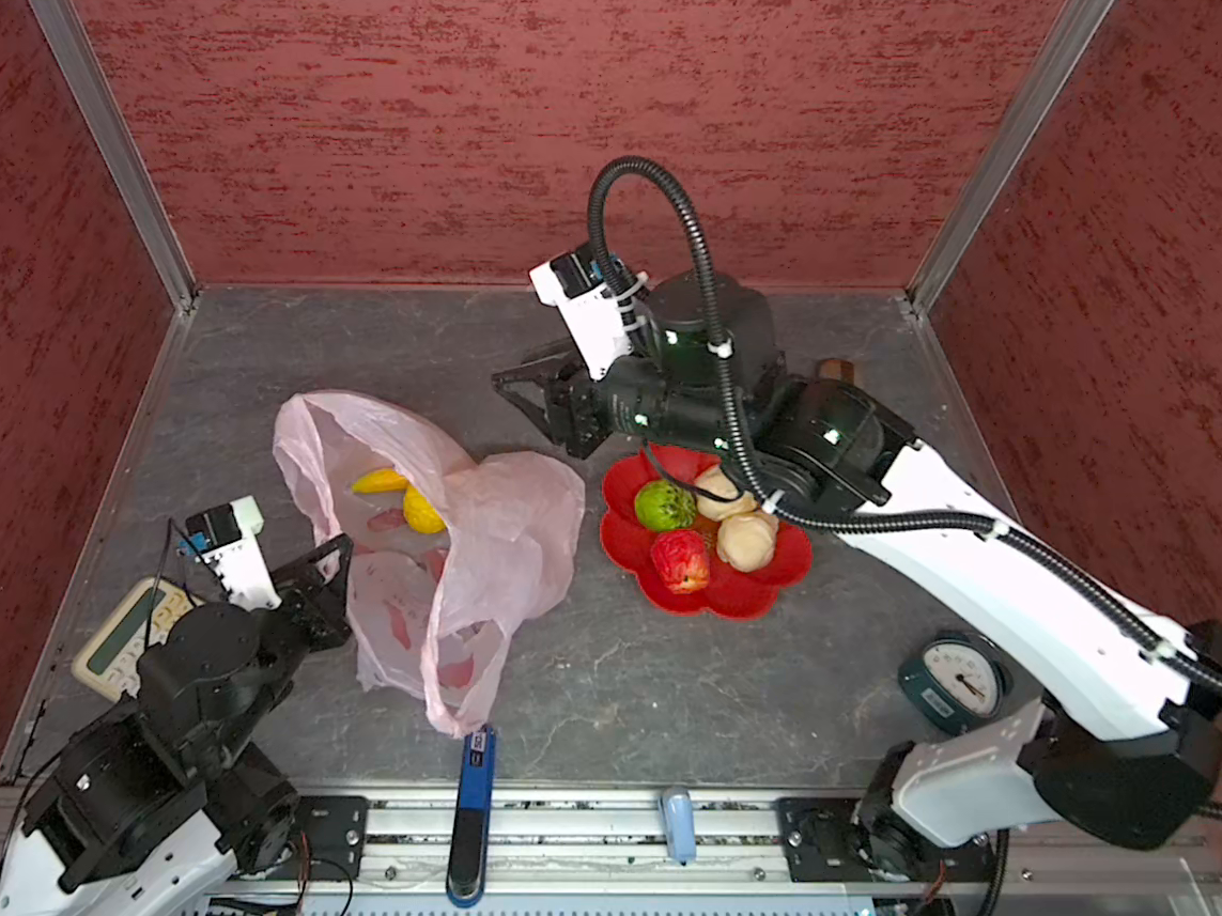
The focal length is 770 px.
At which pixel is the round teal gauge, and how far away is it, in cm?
(948, 689), 80.2 cm
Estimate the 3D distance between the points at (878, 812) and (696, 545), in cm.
30.7
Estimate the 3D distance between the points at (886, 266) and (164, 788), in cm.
118.7
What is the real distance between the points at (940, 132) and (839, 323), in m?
0.304
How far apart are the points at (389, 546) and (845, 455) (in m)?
0.645
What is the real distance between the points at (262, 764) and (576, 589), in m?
0.378
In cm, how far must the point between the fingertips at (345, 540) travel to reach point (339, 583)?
4.7
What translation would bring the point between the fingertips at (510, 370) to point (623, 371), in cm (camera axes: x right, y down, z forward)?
8.2, 0.0, -8.7
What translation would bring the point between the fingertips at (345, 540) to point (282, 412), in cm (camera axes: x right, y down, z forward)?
-7.0, -11.4, 4.2
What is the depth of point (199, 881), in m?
0.612
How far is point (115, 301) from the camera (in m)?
1.080
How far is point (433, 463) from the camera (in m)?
0.756
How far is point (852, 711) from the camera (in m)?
0.841
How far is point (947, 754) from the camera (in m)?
0.602
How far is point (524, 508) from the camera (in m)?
0.772
